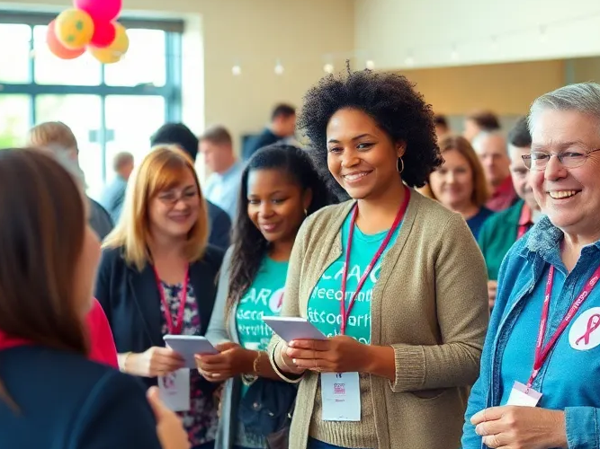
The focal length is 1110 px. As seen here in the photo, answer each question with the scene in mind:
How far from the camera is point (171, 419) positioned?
1464mm

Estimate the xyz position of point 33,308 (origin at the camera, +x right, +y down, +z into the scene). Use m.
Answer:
(-0.31, 0.10, 1.31)

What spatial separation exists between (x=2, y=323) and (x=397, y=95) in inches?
66.0

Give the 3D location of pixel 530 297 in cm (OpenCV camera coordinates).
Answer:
(46, 15, 218)

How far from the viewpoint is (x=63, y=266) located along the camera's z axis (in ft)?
4.40

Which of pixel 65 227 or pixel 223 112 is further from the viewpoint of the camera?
pixel 223 112

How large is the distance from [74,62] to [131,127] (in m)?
0.79

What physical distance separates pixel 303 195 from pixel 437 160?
0.61 metres

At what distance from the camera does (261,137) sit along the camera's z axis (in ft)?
24.8

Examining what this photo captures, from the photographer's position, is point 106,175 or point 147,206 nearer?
point 147,206

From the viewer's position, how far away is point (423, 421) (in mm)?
2600

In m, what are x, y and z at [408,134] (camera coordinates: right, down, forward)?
(0.28, -0.23, 2.83)

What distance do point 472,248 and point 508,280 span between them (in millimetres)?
380

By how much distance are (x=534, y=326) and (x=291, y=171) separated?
1380 mm

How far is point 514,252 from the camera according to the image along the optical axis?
2.25 meters

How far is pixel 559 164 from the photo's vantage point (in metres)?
2.10

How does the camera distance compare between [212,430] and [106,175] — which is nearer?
[212,430]

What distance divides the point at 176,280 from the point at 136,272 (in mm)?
151

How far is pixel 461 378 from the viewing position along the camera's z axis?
257 cm

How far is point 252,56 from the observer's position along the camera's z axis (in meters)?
10.4

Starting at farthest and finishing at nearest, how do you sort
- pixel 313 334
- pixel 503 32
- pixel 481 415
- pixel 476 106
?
1. pixel 476 106
2. pixel 503 32
3. pixel 313 334
4. pixel 481 415

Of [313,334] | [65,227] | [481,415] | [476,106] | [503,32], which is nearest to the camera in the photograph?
[65,227]

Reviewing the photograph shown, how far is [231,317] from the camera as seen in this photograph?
3.33 m
